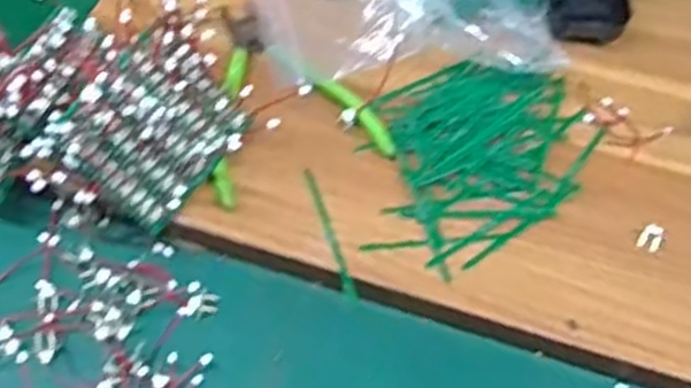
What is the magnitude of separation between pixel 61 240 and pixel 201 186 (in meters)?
0.087

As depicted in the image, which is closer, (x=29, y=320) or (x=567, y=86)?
(x=29, y=320)

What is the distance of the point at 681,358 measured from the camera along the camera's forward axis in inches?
18.26

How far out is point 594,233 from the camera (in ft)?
1.617

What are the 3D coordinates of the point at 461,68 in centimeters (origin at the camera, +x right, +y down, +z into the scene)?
(7.4, -8.0, 54.6)

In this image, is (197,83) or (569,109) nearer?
(197,83)

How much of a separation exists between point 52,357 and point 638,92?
38.2cm

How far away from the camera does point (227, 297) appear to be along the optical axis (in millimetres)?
492

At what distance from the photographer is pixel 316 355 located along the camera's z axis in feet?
1.555

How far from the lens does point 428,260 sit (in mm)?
481

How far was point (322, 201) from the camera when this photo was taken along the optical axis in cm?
49.4

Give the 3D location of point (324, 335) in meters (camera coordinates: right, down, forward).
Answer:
(-0.011, 0.076, 0.479)

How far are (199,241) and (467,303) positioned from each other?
15.6 centimetres

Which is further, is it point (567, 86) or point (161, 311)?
point (567, 86)

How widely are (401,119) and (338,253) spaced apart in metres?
0.095

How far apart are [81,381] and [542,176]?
0.279 meters

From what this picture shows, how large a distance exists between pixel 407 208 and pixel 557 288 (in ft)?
0.301

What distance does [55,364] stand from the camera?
46.7 cm

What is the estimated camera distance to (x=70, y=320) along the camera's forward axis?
0.477 meters

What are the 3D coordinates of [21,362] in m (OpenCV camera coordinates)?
(-0.172, 0.088, 0.468)

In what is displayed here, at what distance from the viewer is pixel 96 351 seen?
46.9 cm
